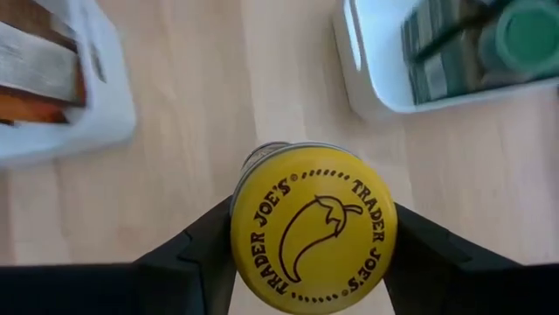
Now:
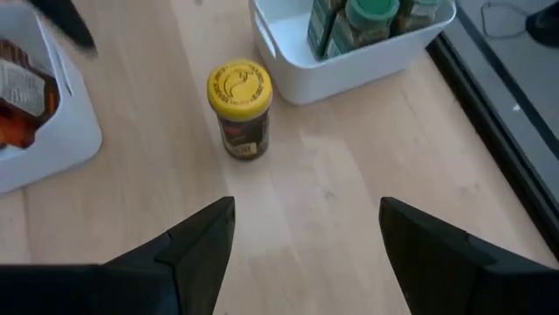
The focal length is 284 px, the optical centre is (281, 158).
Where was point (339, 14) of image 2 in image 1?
[467, 33]
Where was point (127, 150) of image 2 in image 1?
[163, 137]
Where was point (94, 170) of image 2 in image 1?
[127, 154]
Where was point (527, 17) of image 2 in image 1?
out of view
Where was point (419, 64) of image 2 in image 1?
[536, 89]
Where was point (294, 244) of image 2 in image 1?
hidden
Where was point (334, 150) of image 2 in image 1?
[394, 185]
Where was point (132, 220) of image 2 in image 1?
[163, 218]
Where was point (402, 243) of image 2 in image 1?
on the gripper
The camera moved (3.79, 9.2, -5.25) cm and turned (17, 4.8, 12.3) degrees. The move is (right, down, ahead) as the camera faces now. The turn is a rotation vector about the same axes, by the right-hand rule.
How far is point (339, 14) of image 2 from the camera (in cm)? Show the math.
Same point in image 1: (467, 33)
Lens distortion: small
With the camera's turn undone = (467, 33) rotated by (-17, -4.8, -12.3) degrees = (402, 98)
Disparity in y = 98 - 14 = 84 px
Pixels from centre = 98 - 158 = -60 px
Depth = (focal length · move down - pixels from centre · move ahead) / disparity = (284 · 9.2 - (-60) · (-5.25)) / 84 = (2612.8 - 315) / 84 = 2297.8 / 84 = 27.4 cm
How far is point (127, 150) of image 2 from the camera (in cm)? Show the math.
Same point in image 1: (163, 137)
Lens distortion: small
With the camera's turn undone = (163, 137) rotated by (-17, -4.8, -12.3) degrees = (137, 254)
Disparity in y = 254 - 150 = 104 px
Pixels from centre = 254 - 158 = 96 px
Depth = (focal length · move down - pixels from centre · move ahead) / disparity = (284 · 9.2 - 96 · (-5.25)) / 104 = (2612.8 - (-504)) / 104 = 3116.8 / 104 = 30.0 cm
